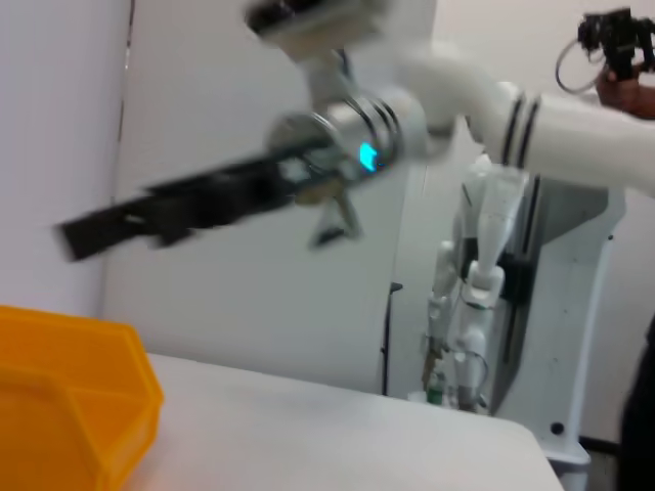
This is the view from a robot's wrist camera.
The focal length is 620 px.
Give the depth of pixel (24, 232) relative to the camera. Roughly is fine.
approx. 27 inches
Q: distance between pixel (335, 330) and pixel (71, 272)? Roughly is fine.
approx. 14 inches
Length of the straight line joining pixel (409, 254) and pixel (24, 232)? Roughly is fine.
approx. 83 inches
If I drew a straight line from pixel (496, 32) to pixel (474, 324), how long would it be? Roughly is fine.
approx. 52 inches
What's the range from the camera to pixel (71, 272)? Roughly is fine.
approx. 31 inches
